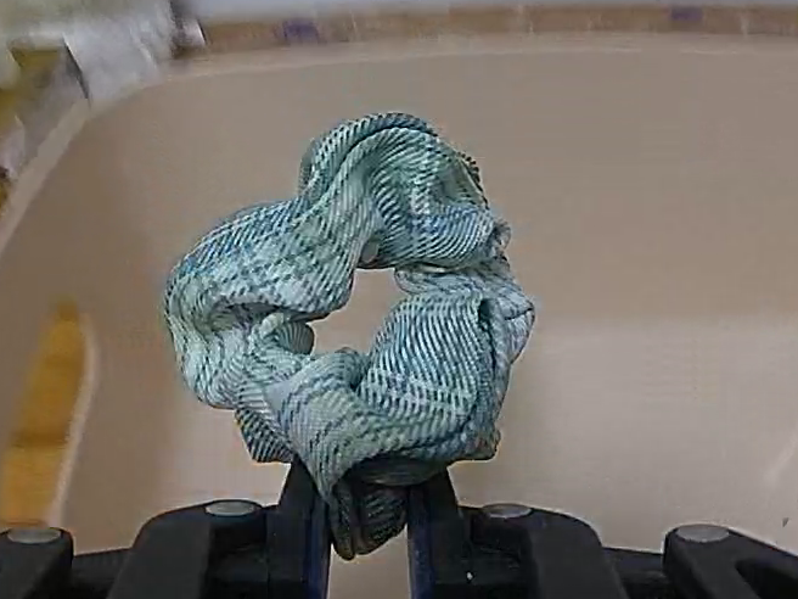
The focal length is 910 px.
Input: Which has the lower depth value, the beige plastic tub or the green cloth?
Output: The green cloth
Input: Would a ruler show the green cloth as wider than 70 mm?
Output: No
Input: Give me the direct distance from the green cloth @ column 385, row 195 to the beige plastic tub @ column 764, row 250.
Output: About 209 mm
